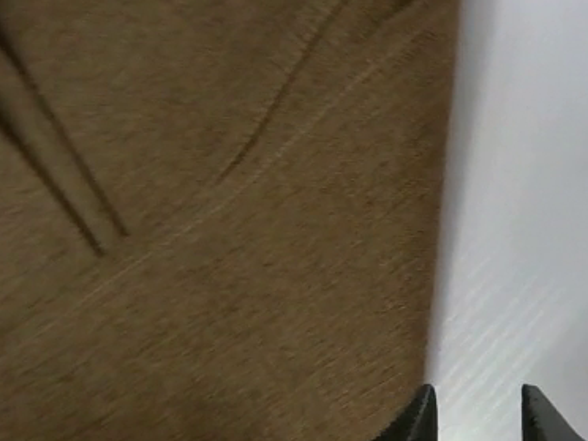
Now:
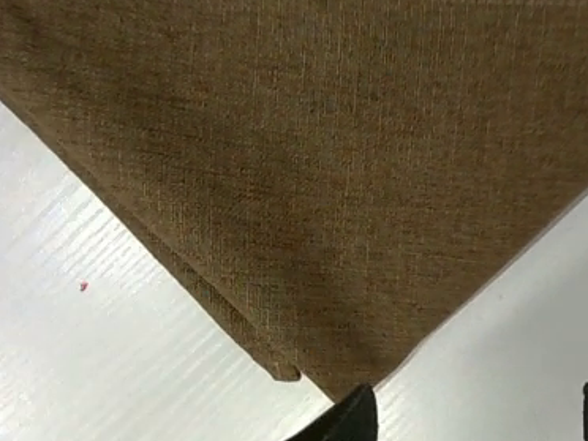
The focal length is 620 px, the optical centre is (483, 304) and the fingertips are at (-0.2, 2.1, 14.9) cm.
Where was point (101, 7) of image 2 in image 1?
[11, 395]
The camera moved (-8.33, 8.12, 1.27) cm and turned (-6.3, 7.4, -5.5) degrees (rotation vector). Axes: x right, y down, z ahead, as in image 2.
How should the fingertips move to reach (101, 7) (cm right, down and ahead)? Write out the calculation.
Match in image 1: (11, 395)
Lens distortion: small
With the camera's turn undone = (11, 395) rotated by (6.3, -7.4, 5.5) degrees = (-130, 278)
Shift in y = 278 − 7 = 271 px
Pixels from centre = 278 − 304 = -26 px
Depth = (focal length × move down − pixels from centre × move ahead) / shift = (620 × 8.12 − (-26) × 1.27) / 271 = (5034.4 − (-33.02)) / 271 = 5067.42 / 271 = 18.7 cm
Right of the camera ≈ -11.7 cm
Down from the camera ≈ -9.1 cm
From the fingertips = (right, down, depth) − fingertips = (-11.7, -9.1, 18.7) − (-0.2, 2.1, 14.9) = (-11.5, -11.2, 3.8) cm
Between the fingers? no
